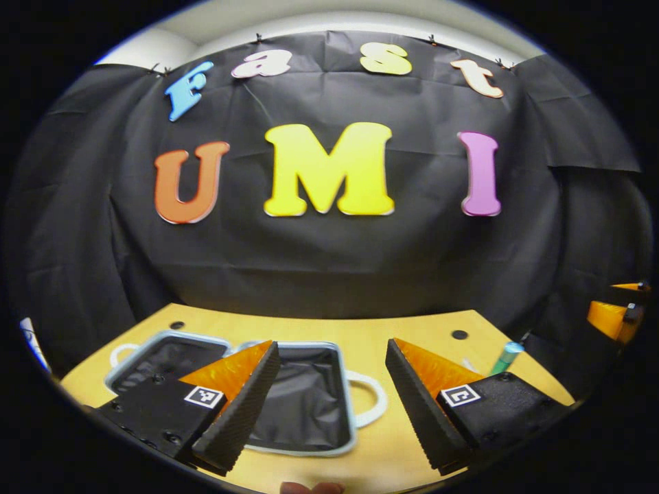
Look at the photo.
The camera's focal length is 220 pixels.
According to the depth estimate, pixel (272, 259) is 23.1 in from the camera.
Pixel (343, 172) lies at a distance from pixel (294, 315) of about 19.0 in.
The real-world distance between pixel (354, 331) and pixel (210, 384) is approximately 20.5 in.
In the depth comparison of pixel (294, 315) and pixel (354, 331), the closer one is pixel (354, 331).
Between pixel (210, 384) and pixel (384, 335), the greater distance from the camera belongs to pixel (384, 335).
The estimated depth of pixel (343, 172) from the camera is 21.0 in.
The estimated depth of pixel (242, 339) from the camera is 19.1 in.
